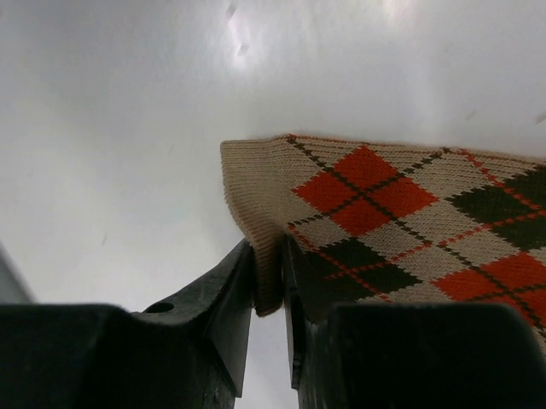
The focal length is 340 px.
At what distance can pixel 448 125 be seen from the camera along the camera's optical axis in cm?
12.3

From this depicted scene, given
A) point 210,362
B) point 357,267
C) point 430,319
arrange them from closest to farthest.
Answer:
1. point 430,319
2. point 210,362
3. point 357,267

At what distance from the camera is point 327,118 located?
0.430 ft

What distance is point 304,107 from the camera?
13.1 cm

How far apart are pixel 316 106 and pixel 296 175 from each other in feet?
0.09

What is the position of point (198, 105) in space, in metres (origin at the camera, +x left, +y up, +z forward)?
(0.034, 0.041, 0.140)

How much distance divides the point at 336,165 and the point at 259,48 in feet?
0.17

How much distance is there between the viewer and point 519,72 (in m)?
0.11

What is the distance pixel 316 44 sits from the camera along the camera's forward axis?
0.12 metres

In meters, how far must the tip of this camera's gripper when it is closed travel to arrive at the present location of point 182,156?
0.06

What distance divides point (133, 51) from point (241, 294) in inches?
4.23

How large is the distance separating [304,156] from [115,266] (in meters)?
0.13

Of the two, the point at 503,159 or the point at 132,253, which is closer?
the point at 503,159

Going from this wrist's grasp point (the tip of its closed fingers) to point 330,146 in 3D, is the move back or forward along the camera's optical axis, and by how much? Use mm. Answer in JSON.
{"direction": "back", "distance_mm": 21}

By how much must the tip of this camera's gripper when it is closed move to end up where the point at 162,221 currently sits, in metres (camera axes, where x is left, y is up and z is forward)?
(0.053, 0.009, 0.018)

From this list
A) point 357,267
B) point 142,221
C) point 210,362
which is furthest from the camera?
point 142,221

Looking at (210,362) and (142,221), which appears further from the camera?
(142,221)

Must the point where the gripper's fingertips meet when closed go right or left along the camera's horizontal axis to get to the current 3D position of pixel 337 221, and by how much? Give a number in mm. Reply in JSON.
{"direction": "right", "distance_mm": 28}

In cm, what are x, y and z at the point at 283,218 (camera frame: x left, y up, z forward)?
(-0.2, -0.7, 14.0)

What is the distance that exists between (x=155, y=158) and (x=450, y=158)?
123 millimetres

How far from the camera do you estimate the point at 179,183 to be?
6.16 inches

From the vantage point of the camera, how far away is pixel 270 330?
0.586 feet

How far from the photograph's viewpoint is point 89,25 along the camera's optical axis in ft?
0.45

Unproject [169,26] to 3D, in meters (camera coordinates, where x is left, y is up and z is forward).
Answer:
(0.043, 0.069, 0.130)

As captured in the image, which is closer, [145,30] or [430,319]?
[430,319]

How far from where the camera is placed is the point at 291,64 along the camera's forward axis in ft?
0.41

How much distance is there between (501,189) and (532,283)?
0.124 ft
